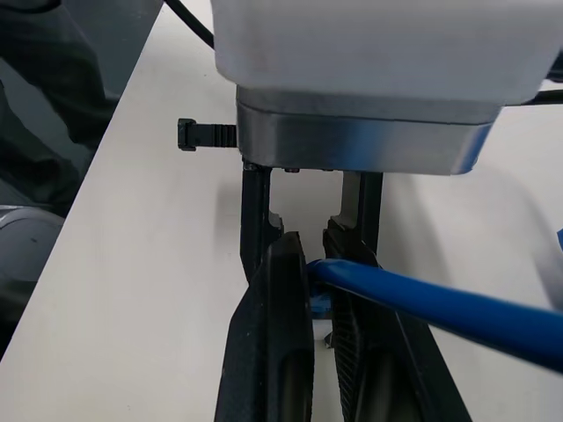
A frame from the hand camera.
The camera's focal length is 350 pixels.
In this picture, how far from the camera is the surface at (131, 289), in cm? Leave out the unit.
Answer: 15.7
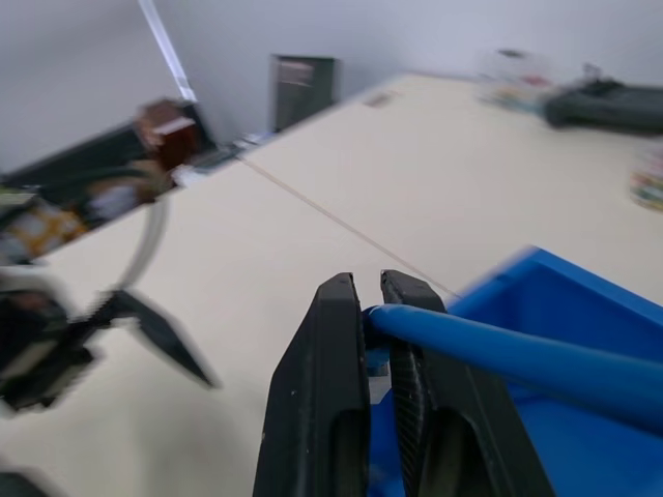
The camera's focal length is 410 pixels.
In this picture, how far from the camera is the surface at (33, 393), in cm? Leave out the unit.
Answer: 20.4
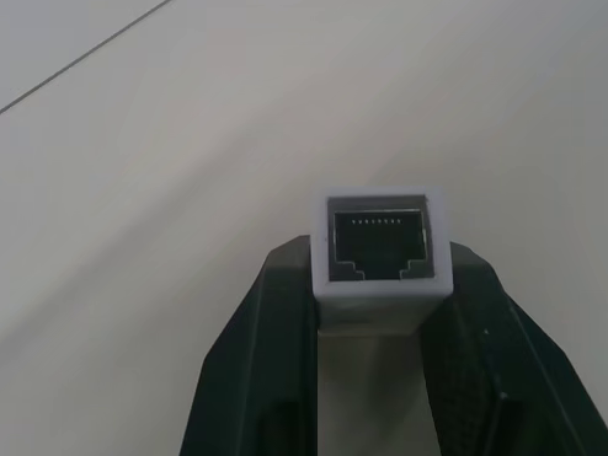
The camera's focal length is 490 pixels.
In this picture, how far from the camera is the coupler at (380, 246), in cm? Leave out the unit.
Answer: 7.4
